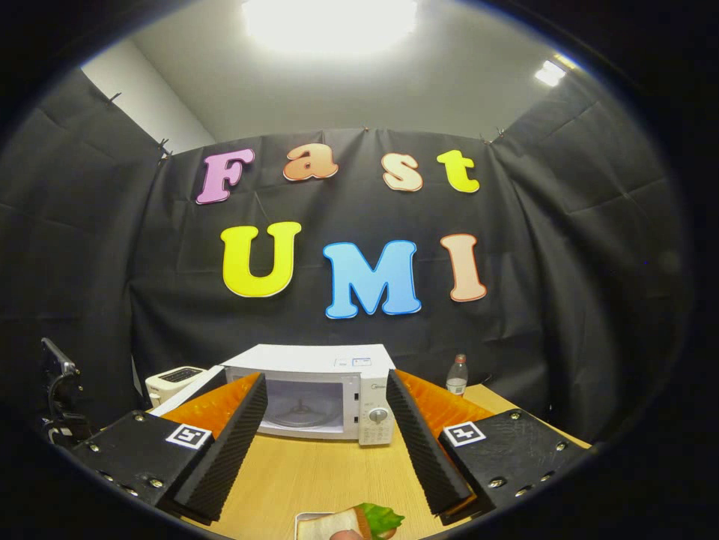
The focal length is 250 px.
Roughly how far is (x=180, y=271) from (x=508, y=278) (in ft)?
4.55

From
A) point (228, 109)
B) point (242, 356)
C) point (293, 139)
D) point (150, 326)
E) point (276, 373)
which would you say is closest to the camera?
point (276, 373)

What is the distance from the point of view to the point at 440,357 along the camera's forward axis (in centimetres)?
81.2

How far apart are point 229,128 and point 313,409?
118.65 inches

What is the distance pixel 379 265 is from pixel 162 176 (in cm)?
123.1

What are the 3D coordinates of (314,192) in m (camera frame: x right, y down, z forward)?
(-0.181, -0.368, 0.946)

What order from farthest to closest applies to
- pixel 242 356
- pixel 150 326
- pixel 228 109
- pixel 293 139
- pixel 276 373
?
pixel 228 109 → pixel 293 139 → pixel 150 326 → pixel 242 356 → pixel 276 373

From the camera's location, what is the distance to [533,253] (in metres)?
0.91

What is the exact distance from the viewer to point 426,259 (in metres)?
0.91

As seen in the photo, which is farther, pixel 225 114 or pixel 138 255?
pixel 225 114

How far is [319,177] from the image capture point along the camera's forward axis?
965mm

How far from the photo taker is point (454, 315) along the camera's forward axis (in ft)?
2.83

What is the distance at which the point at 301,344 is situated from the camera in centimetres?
79.1

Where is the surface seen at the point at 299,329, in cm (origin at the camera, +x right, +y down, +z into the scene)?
(-20.5, 23.8, 80.4)

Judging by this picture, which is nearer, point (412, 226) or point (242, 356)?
point (242, 356)

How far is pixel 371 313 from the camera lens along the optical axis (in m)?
0.84

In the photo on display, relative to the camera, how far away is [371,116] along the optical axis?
7.052ft

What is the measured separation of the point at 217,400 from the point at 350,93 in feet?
8.79

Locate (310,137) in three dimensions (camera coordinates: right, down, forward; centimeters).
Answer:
(-22.0, -75.4, 102.5)

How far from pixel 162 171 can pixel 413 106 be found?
2.40 metres

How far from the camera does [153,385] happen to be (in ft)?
1.26

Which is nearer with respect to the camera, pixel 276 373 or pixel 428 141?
pixel 276 373

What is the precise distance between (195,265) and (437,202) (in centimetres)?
106.3
